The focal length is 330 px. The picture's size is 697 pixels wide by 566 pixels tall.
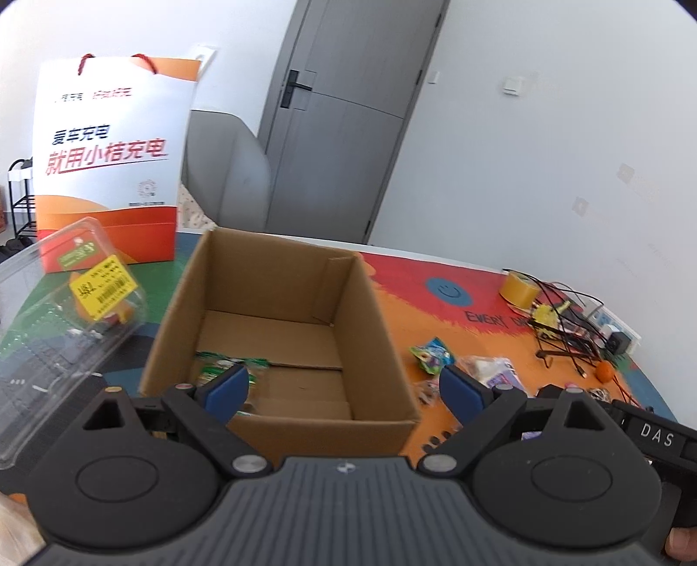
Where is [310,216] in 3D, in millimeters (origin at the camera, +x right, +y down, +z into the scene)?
(-221, -488, 2047)

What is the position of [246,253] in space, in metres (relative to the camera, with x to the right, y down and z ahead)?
(-0.096, -0.038, 0.305)

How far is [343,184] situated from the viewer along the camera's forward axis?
6.478ft

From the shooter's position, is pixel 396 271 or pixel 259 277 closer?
pixel 259 277

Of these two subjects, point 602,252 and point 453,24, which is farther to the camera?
point 453,24

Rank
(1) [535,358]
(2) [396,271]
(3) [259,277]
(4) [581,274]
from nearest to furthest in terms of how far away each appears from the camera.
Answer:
(3) [259,277], (1) [535,358], (2) [396,271], (4) [581,274]

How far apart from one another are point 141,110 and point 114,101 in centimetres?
3.7

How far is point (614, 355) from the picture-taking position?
1.714 feet

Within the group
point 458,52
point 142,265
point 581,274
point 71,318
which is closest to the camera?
point 71,318

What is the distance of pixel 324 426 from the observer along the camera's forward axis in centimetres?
15.4

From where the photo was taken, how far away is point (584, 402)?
0.243ft

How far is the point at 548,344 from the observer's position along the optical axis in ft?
1.653

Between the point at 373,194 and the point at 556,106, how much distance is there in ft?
4.455

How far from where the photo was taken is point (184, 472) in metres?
0.052

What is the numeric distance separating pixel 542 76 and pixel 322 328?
4.212 feet

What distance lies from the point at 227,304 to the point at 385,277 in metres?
0.285

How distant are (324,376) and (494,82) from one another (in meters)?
1.484

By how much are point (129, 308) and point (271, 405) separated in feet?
0.524

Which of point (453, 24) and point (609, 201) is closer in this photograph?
point (609, 201)

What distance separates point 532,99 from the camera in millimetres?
935

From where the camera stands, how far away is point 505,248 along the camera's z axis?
111.1 cm

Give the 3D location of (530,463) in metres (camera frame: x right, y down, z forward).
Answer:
(0.040, 0.037, 0.054)

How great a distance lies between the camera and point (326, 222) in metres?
2.100
